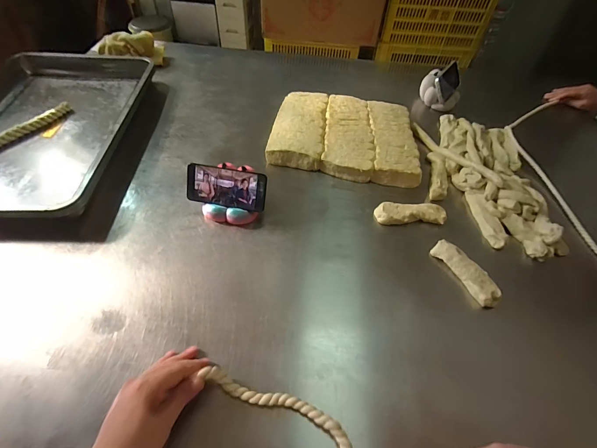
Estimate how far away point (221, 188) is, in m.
0.612
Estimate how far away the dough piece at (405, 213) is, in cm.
64.8
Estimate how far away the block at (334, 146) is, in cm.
79.0
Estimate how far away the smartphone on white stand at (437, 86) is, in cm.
92.6
